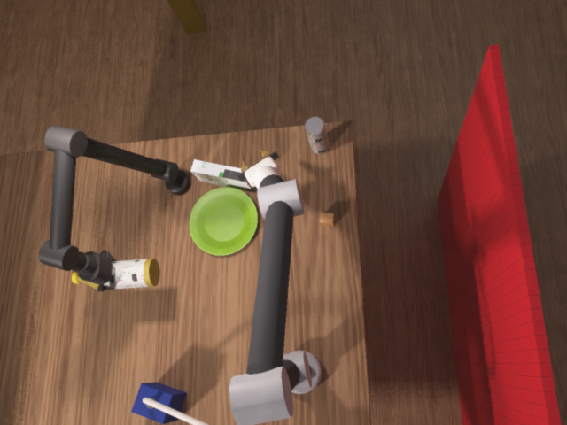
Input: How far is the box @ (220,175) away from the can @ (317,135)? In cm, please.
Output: About 28 centimetres.
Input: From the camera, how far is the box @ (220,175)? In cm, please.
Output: 137 centimetres or so.
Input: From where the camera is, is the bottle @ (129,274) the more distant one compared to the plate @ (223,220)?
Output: No.
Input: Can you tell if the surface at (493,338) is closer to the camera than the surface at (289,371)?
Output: No.
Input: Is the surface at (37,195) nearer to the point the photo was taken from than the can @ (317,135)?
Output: No.
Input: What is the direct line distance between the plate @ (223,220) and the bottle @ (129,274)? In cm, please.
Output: They're about 31 centimetres apart.
